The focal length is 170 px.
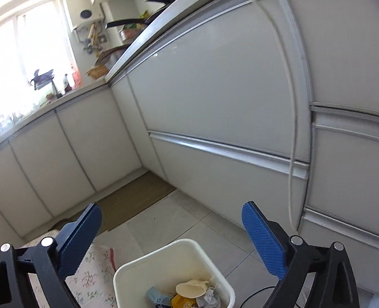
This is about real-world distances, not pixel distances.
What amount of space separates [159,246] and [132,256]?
0.134 metres

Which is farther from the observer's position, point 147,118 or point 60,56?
point 60,56

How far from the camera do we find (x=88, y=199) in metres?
1.071

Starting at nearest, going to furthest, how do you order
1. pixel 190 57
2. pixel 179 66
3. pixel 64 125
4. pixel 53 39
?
pixel 190 57
pixel 179 66
pixel 64 125
pixel 53 39

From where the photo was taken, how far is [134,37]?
1157 mm

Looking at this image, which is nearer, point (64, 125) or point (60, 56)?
point (64, 125)

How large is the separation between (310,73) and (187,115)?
0.375 m

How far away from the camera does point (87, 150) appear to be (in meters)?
1.002

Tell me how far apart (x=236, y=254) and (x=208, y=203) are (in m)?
0.241

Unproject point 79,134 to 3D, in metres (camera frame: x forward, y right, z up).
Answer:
(0.952, -0.703, 0.133)

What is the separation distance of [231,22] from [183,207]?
824 millimetres

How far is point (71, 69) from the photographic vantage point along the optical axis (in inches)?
49.67

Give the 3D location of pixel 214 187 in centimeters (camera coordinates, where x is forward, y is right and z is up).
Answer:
(59.2, 8.7, -11.4)

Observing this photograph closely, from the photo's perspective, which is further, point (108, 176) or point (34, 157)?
point (108, 176)

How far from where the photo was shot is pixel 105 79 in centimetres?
96.7

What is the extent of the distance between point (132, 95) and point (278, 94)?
68.9 cm

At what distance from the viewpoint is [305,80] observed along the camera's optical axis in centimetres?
20.7

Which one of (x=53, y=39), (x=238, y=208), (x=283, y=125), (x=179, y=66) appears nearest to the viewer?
(x=283, y=125)

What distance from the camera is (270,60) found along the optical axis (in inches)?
9.40

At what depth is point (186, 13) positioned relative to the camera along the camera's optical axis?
28.7 centimetres

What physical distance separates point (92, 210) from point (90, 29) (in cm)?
186.6

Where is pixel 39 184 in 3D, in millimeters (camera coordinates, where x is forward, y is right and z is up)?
(817, -981, -201)

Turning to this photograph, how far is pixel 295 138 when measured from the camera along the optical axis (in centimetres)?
25.9
